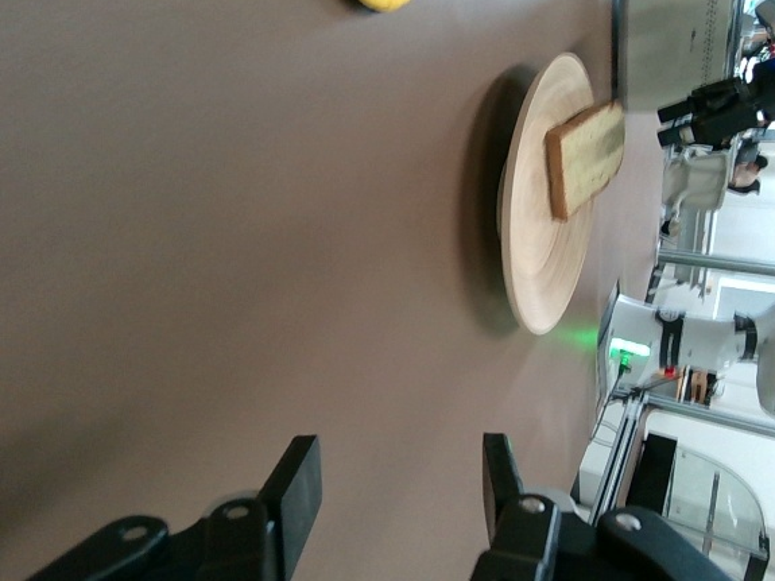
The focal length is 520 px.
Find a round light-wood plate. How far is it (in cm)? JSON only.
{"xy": [543, 247], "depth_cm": 62.4}
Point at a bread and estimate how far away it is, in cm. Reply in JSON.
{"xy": [585, 146], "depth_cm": 58.7}
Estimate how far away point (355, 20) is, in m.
0.31
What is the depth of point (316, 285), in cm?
31.0
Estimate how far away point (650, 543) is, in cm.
9.9
